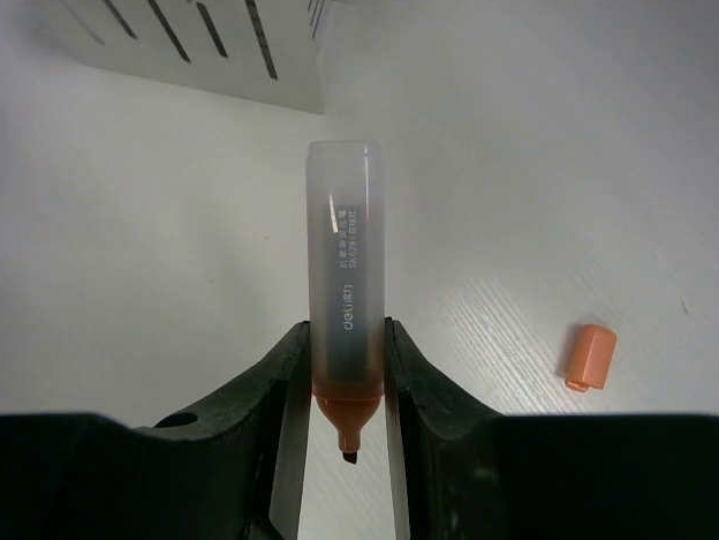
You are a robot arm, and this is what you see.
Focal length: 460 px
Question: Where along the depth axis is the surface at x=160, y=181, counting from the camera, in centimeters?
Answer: Somewhere near 33.2 cm.

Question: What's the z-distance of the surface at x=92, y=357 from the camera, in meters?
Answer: 0.310 m.

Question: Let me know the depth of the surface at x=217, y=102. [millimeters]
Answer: It's 344 mm away.

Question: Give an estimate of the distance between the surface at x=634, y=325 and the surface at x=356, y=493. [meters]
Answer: About 0.222 m apart.

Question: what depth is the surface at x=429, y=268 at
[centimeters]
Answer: Maybe 32.1 cm.

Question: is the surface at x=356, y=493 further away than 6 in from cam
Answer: yes

